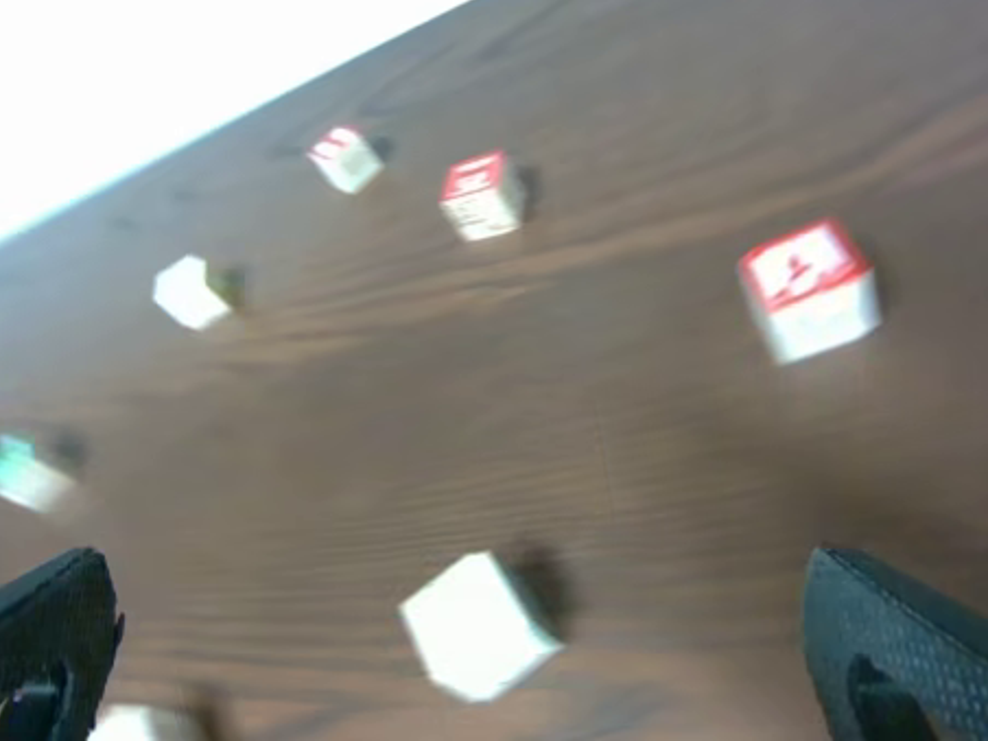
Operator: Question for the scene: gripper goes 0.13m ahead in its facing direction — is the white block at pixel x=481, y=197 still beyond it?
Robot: yep
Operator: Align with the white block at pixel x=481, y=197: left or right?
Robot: right
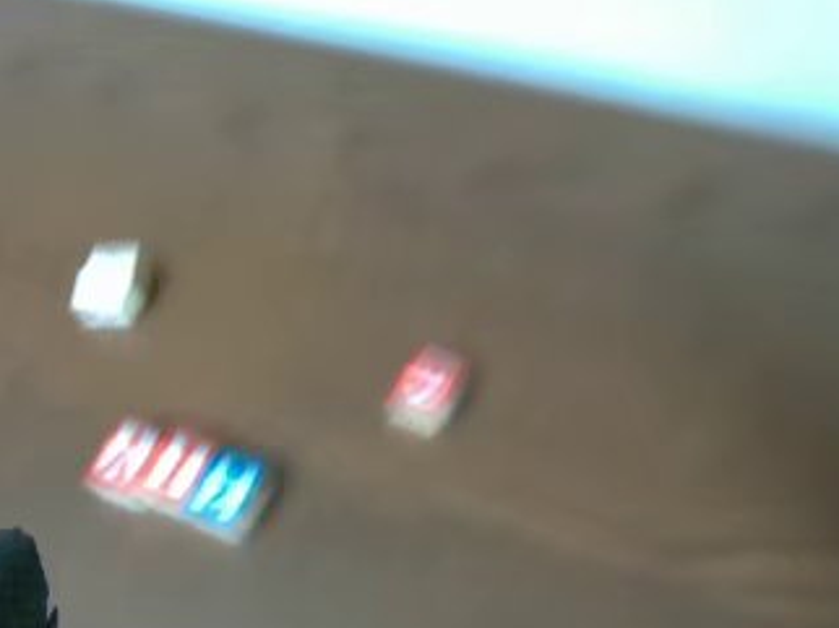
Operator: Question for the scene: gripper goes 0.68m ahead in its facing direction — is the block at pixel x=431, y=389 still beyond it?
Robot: nope
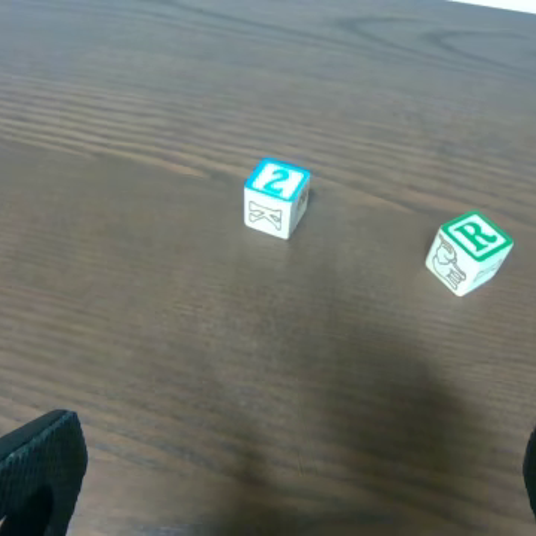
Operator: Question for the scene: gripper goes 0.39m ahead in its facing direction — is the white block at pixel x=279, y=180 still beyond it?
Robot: nope
